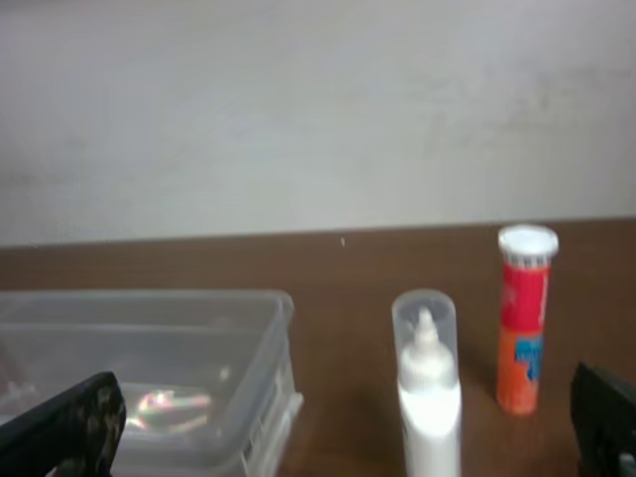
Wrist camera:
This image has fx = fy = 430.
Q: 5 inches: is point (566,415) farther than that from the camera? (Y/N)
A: N.
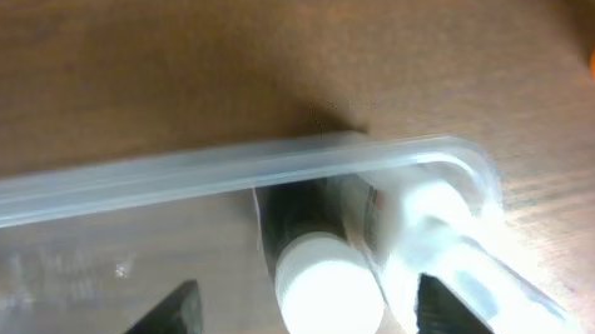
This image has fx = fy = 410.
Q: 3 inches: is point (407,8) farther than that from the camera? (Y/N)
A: Y.
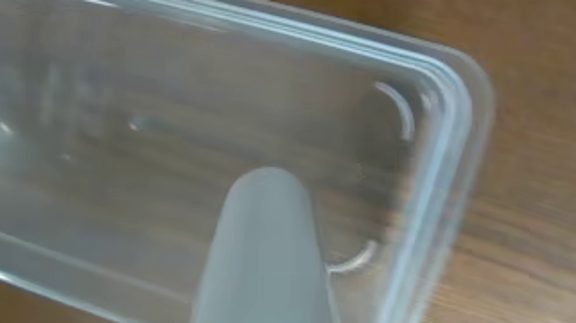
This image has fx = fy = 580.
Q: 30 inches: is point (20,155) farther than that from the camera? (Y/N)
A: N.
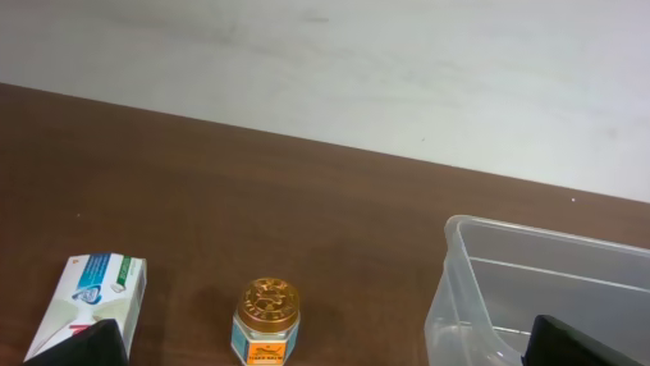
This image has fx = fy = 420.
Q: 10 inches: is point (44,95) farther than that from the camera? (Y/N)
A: Y.
